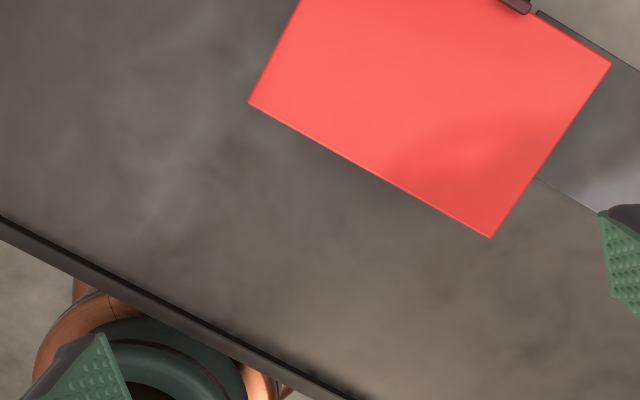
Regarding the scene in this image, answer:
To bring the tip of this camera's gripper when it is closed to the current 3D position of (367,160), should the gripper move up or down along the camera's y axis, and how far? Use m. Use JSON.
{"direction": "up", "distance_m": 0.057}

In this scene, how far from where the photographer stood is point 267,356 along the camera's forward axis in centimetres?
50.3

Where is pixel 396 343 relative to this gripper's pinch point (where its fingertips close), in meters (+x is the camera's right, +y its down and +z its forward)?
(0.055, 0.087, 0.332)

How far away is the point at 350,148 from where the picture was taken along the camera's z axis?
0.39 m

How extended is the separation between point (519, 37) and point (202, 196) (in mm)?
255

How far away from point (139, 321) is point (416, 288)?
51.7cm

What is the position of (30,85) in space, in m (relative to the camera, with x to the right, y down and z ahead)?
(-0.216, -0.086, 0.453)

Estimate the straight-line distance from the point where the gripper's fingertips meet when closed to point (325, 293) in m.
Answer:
0.33

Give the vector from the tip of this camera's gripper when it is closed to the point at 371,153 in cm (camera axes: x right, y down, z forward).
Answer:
(2.5, -6.1, 22.4)

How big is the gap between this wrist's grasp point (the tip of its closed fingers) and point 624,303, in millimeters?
71

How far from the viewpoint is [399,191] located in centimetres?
46.4

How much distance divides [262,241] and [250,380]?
482 millimetres

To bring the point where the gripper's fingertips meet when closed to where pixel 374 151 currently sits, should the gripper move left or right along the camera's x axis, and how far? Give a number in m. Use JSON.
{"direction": "right", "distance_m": 0.027}

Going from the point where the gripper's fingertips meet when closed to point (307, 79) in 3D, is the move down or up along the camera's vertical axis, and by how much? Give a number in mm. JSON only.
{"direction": "up", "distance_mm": 107}

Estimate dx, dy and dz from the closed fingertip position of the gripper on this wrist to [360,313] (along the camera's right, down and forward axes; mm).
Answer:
(25, 61, 326)

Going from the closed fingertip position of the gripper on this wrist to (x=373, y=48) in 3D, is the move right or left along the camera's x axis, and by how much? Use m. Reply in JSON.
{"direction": "right", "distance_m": 0.025}

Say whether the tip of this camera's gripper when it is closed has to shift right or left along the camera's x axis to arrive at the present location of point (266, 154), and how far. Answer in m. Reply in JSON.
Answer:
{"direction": "left", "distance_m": 0.049}

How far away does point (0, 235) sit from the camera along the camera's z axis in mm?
478

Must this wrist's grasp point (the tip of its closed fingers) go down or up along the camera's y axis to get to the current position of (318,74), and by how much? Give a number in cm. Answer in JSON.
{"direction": "up", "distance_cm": 11.0}

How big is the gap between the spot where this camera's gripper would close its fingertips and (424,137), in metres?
0.24
